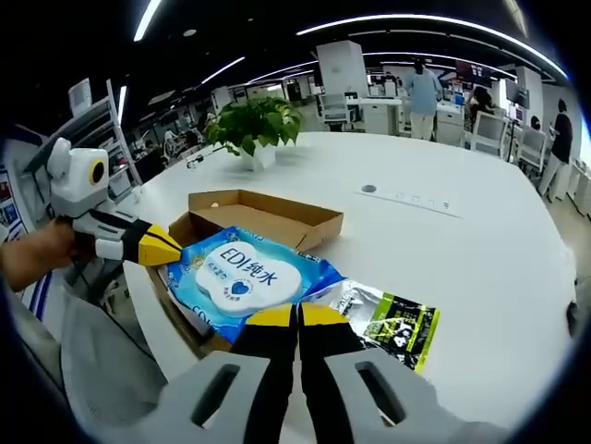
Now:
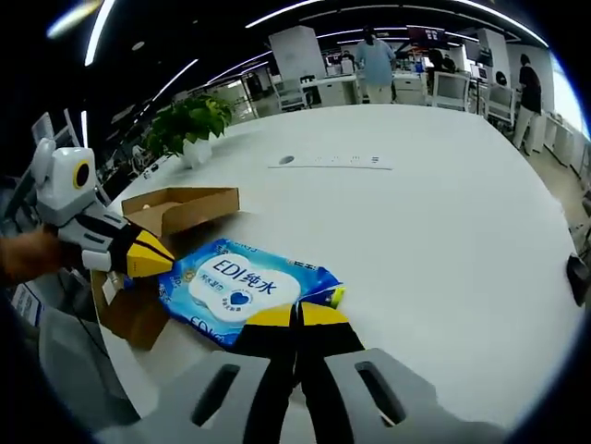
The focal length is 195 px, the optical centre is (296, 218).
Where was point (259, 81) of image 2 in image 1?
[299, 89]
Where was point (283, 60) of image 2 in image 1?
[329, 72]
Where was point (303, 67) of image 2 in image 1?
[347, 82]
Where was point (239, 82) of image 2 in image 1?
[279, 87]
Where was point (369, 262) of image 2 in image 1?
[452, 293]
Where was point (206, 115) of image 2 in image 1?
[279, 121]
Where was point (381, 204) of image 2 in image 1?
[456, 248]
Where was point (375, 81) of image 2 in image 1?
[419, 110]
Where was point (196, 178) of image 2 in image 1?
[261, 183]
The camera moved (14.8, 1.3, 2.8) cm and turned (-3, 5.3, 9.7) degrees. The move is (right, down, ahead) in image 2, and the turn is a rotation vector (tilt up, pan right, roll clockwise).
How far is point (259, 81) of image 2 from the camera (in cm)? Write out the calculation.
Same point in image 1: (299, 89)
Lens distortion: too large to triangulate
Depth by eye ≈ 493.4 cm
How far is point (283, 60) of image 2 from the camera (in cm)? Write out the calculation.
Same point in image 1: (329, 72)
Lens distortion: too large to triangulate
Depth by eye ≈ 416.7 cm
